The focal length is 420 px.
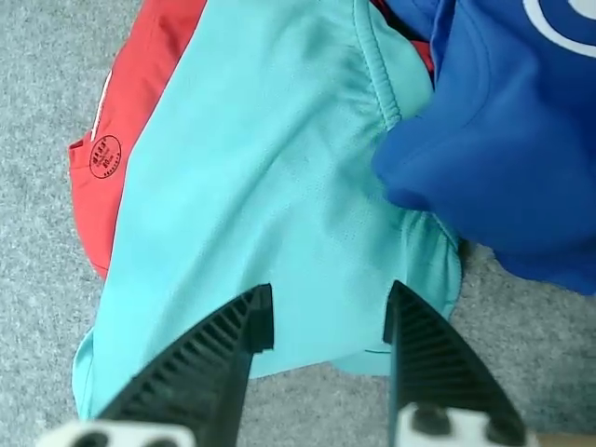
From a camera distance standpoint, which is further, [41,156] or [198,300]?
[41,156]

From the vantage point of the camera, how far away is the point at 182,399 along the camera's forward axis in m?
0.08

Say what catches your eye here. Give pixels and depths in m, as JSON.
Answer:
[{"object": "red shirt", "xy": [141, 93], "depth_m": 0.236}]

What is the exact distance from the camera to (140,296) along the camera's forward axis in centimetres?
22.9

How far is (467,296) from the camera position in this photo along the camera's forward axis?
0.732 feet

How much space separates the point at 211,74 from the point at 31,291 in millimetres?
234

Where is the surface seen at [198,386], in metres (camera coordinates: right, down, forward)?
(-0.020, 0.033, 0.086)

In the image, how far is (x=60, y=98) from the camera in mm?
309

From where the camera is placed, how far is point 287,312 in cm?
20.1

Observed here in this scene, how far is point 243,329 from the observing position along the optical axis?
0.11 meters

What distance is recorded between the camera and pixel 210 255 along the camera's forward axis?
0.657ft

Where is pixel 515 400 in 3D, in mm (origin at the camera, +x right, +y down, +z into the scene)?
(112, 90, 216)

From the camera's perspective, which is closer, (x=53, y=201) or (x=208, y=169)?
(x=208, y=169)

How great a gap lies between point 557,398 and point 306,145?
0.18 m

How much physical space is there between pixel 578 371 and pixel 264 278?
0.16 m

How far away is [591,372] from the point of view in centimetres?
20.6

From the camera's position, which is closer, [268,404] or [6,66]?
[268,404]

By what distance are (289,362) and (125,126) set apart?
6.59 inches
